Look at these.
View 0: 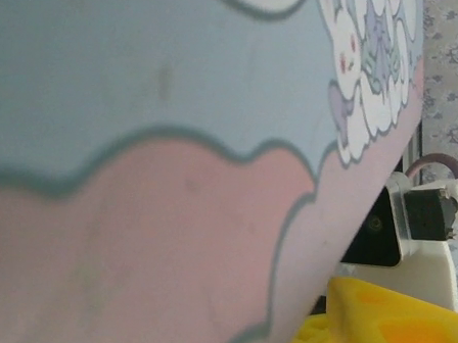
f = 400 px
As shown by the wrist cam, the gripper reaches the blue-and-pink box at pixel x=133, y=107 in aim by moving up.
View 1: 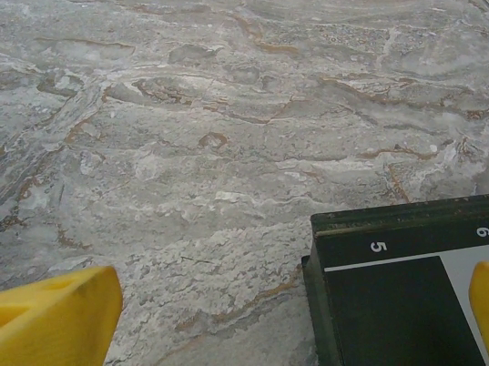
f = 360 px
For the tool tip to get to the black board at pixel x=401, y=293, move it 0.03 m right, 0.02 m down and 0.01 m forward.
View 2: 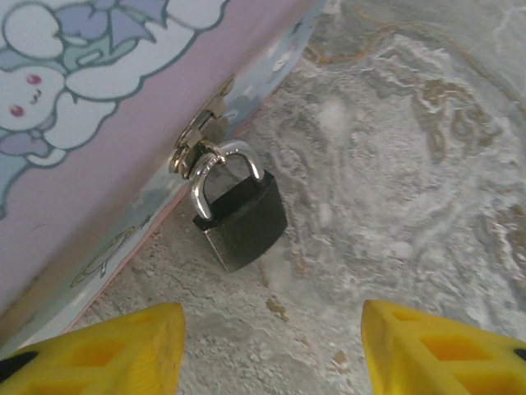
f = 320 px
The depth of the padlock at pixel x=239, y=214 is 0.11 m.
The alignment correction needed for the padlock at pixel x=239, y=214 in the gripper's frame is 0.01 m left and 0.02 m up.
